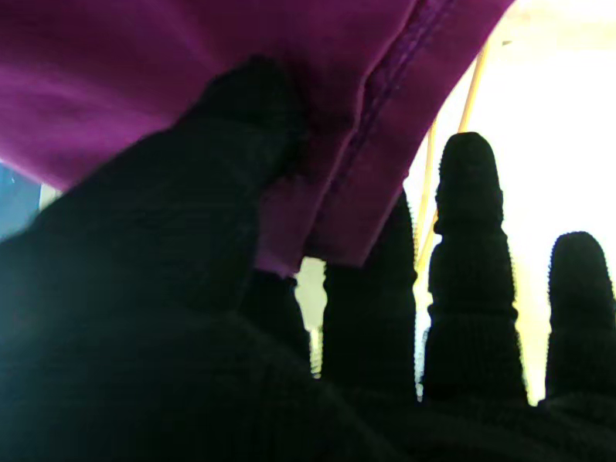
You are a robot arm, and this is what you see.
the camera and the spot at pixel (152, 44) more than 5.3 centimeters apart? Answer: yes
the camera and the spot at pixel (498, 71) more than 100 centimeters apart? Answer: no
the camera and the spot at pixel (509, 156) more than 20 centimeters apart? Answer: yes
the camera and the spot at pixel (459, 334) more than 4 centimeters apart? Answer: yes
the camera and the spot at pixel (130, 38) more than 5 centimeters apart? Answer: yes
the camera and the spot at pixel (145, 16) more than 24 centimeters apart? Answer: no
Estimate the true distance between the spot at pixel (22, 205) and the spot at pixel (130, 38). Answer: about 101.5 centimeters
